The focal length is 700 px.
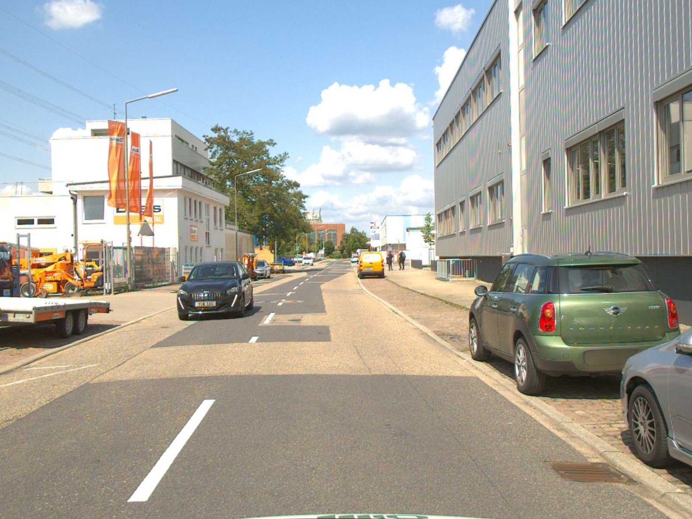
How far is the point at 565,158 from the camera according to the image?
64.8 ft

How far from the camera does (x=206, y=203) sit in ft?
165

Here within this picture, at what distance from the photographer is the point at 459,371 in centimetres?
958

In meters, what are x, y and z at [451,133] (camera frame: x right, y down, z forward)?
(6.49, -7.39, 43.21)

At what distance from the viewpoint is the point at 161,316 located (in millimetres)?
20132

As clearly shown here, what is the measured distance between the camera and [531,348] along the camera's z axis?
7751 millimetres

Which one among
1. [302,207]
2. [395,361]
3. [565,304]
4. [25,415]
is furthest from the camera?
[302,207]

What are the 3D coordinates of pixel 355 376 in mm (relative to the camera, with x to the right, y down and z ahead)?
(124, 1433, 8989)

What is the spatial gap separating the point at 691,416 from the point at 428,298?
21.1 metres

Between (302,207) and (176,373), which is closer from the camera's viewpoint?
(176,373)

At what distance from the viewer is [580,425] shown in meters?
6.76

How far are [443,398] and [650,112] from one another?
8.97m

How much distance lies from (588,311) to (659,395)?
2.41 m

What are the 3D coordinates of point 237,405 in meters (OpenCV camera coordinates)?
(-1.12, 1.43, 7.20)

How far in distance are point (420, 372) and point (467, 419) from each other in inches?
110

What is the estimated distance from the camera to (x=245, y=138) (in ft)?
251

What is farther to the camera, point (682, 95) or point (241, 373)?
point (682, 95)

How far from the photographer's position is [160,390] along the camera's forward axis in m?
8.17

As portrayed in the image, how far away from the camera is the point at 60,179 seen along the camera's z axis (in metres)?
63.7

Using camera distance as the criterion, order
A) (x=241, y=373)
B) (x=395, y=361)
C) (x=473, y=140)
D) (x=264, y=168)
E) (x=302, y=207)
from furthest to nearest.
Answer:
1. (x=302, y=207)
2. (x=264, y=168)
3. (x=473, y=140)
4. (x=395, y=361)
5. (x=241, y=373)

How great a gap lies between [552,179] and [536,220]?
2250 mm

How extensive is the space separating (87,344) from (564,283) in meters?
9.70

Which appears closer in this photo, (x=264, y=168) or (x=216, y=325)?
(x=216, y=325)
